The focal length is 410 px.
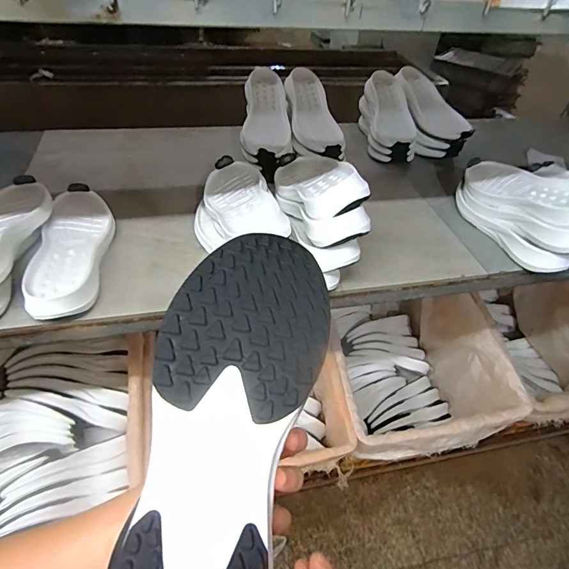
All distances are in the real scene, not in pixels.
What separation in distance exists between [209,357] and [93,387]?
857 mm

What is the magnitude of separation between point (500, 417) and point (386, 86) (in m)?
0.863

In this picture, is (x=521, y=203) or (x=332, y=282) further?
(x=521, y=203)

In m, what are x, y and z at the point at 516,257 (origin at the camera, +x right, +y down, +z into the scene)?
(0.407, -0.046, 0.723)

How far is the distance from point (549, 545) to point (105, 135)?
1.739 metres

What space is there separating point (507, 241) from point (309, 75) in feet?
1.996

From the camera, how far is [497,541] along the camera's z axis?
4.189ft

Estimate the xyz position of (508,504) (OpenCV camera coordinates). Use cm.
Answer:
(74.5, 73.0, 137.3)

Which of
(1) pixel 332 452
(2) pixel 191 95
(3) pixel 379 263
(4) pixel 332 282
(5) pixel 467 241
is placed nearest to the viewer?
(4) pixel 332 282

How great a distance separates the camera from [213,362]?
0.878 ft

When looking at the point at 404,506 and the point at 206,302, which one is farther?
the point at 404,506

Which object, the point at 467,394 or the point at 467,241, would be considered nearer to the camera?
the point at 467,241

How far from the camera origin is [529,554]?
1260 millimetres

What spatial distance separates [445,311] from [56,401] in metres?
1.124

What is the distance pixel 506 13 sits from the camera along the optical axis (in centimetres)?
41.0

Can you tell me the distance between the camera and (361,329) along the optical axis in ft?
4.665

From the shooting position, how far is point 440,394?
136.0cm

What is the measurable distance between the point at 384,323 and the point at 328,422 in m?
0.498

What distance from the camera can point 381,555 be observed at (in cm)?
122.8

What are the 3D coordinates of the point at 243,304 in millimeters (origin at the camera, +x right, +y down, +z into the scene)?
(-28, 14, 286)

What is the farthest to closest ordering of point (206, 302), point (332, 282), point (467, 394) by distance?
point (467, 394), point (332, 282), point (206, 302)

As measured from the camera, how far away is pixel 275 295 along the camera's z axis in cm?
29.3

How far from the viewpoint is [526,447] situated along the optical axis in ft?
5.112
